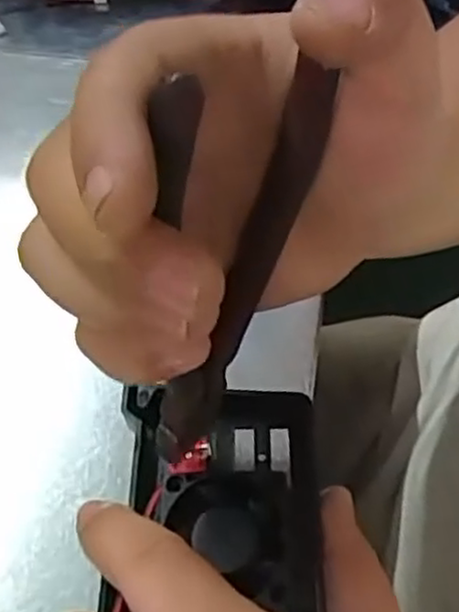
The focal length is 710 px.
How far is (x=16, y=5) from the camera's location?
46.6cm

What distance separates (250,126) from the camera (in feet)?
0.579

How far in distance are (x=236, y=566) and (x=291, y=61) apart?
14.6 centimetres

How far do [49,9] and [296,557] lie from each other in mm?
389

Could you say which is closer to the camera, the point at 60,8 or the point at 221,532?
the point at 221,532

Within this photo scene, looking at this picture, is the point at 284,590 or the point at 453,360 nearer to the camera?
the point at 284,590

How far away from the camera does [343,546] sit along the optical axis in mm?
231

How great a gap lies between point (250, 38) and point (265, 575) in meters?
0.153

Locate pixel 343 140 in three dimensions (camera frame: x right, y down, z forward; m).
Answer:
(0.029, -0.042, 0.174)

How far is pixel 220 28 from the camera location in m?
0.158

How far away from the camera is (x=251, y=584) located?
21.9cm

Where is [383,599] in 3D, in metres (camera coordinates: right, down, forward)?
(0.045, 0.084, 0.221)

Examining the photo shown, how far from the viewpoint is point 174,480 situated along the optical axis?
23.7 centimetres

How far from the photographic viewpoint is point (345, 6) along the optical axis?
0.138m

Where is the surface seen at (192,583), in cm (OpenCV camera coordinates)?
(-0.9, 7.2, 20.0)

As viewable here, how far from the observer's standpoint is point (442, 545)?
0.331 m

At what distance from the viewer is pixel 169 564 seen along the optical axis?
0.207m

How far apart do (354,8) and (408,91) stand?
3.4 centimetres

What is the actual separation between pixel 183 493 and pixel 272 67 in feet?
0.447
